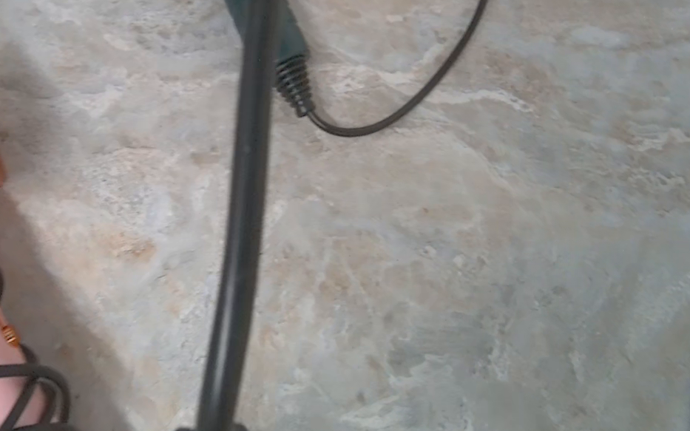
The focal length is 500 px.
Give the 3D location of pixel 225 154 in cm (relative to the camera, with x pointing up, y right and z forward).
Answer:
(3.3, -7.0, 28.3)

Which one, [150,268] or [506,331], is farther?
[506,331]

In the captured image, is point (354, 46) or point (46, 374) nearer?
point (46, 374)

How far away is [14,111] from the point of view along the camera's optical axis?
252 mm

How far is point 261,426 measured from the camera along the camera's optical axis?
259mm

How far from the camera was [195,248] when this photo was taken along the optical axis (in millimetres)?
267

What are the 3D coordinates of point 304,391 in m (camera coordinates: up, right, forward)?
(-0.084, -0.024, 0.270)

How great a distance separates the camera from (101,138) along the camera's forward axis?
264 mm

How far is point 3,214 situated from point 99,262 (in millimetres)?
61

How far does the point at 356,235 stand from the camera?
11.63 inches

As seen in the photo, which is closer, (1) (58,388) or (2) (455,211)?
(1) (58,388)

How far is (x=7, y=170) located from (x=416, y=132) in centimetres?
24.3

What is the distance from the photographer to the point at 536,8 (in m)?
0.36

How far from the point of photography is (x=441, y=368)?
29.3cm

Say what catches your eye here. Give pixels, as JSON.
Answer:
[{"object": "taut black cord", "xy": [248, 157]}]

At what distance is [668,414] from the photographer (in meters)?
0.32

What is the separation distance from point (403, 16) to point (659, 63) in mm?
162

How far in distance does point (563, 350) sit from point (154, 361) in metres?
0.22
